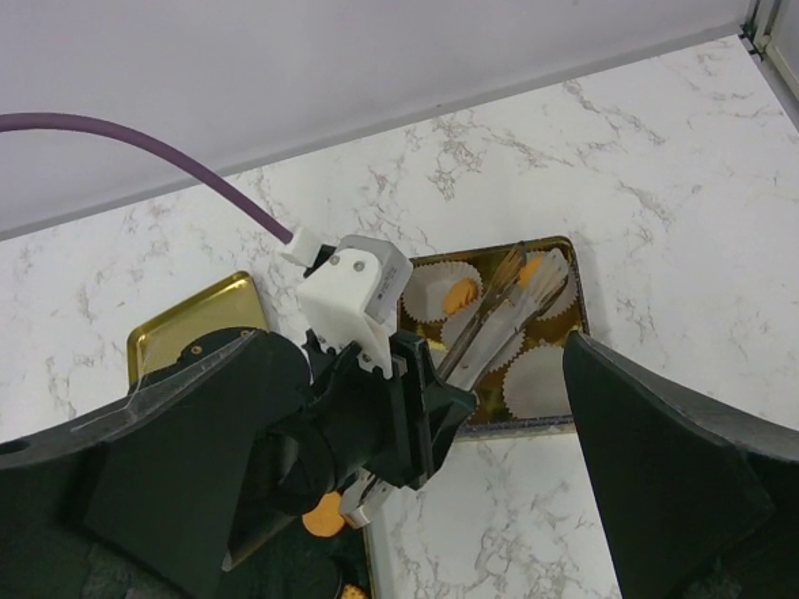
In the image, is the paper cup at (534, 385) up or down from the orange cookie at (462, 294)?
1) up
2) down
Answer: 2
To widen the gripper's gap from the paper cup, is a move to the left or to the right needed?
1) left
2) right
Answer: 1
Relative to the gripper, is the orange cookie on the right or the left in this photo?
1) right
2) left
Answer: 1
